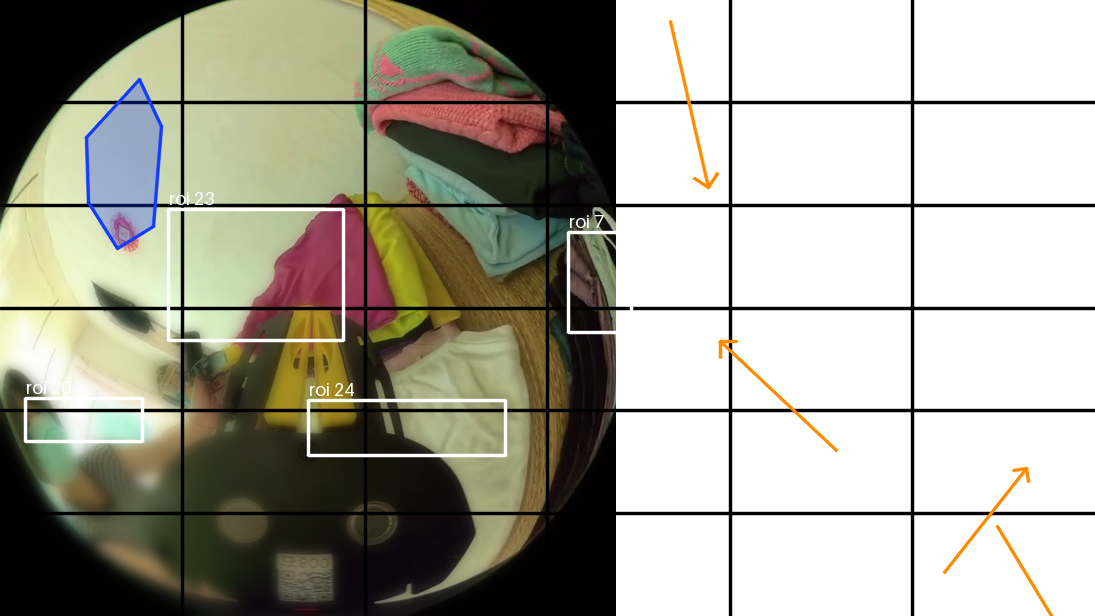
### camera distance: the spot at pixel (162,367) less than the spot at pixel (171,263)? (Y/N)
N

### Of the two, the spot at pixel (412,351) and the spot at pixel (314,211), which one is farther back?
the spot at pixel (314,211)

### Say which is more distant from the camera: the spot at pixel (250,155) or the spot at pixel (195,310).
the spot at pixel (195,310)

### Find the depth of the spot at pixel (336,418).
roughly 2.3 inches

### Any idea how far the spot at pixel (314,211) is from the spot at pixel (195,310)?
roughly 41.5 inches

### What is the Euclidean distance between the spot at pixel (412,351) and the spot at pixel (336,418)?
roughly 10.7 inches

